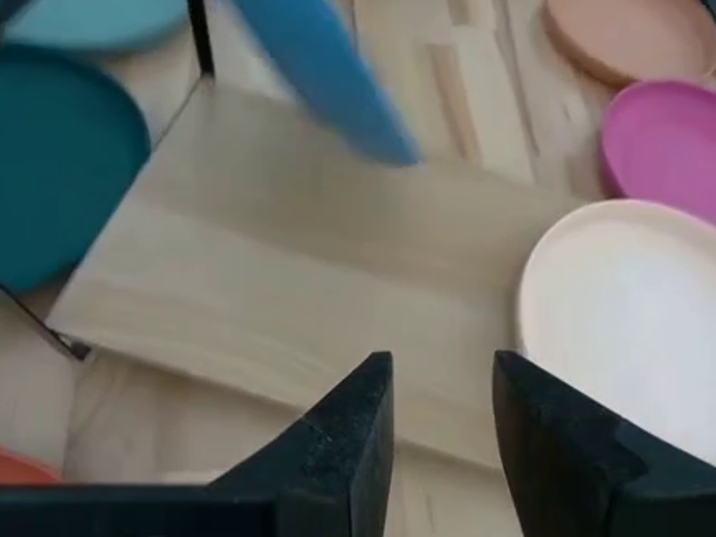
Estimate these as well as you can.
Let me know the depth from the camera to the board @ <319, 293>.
31.1 cm
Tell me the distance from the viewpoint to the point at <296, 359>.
29.0 cm
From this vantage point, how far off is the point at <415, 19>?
50.5 cm
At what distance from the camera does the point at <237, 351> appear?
29.0 cm
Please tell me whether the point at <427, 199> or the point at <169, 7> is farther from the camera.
the point at <169, 7>
